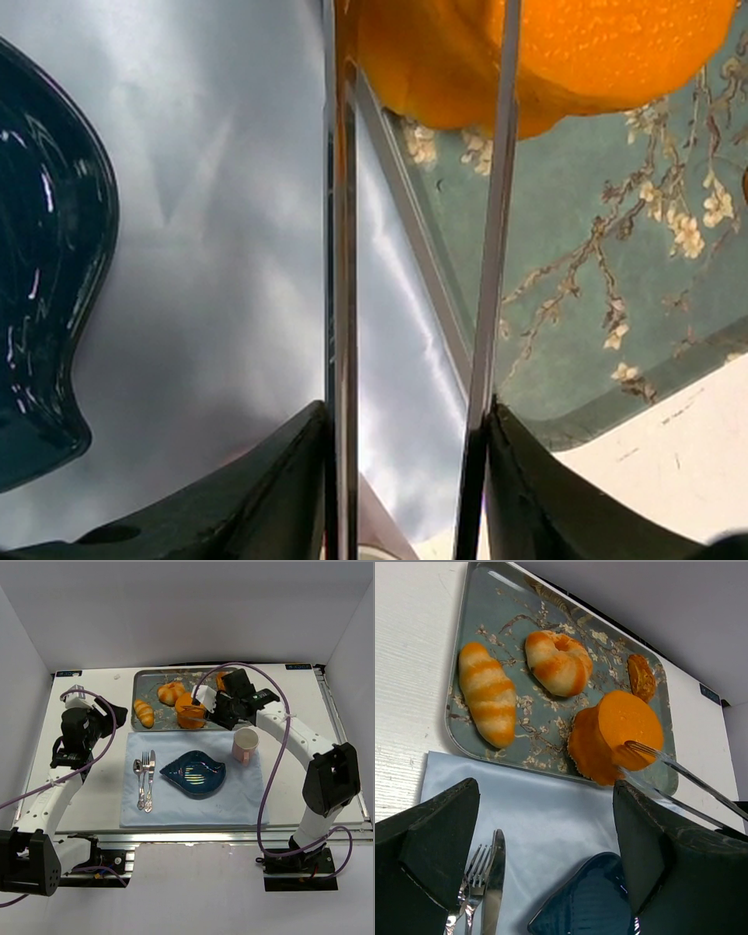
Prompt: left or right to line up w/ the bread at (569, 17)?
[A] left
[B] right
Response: [B] right

